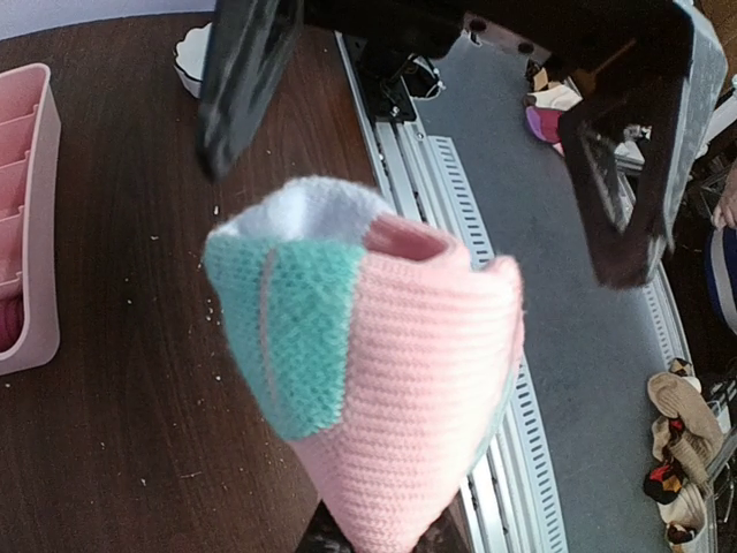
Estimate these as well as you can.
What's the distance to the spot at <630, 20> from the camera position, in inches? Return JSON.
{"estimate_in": 2.9}
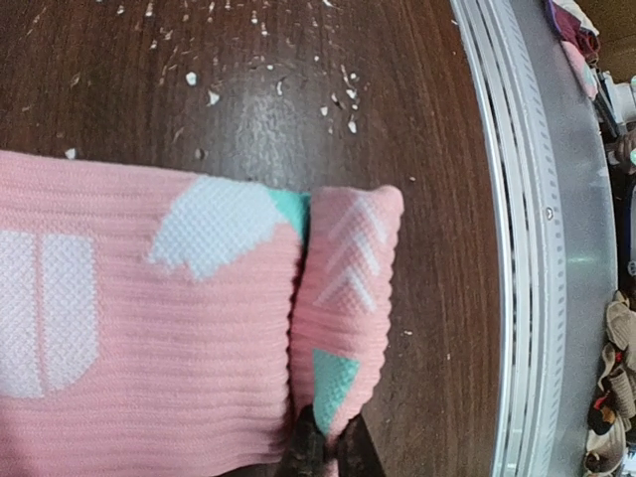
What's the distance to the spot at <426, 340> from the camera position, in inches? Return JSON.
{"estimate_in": 5.4}
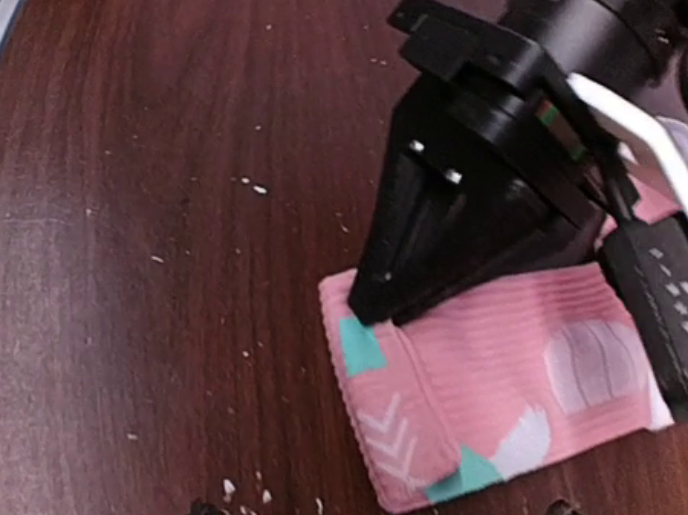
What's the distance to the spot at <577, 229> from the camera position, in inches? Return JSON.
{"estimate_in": 6.4}
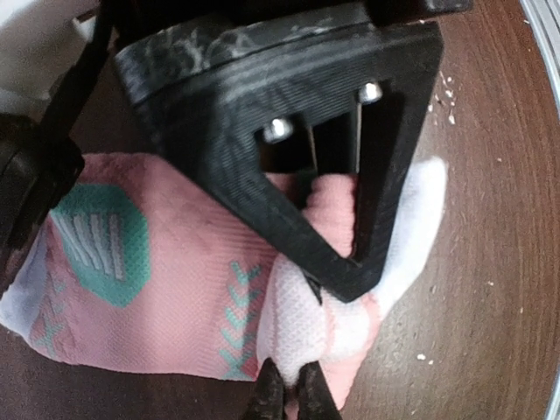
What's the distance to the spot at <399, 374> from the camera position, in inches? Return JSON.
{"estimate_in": 4.6}
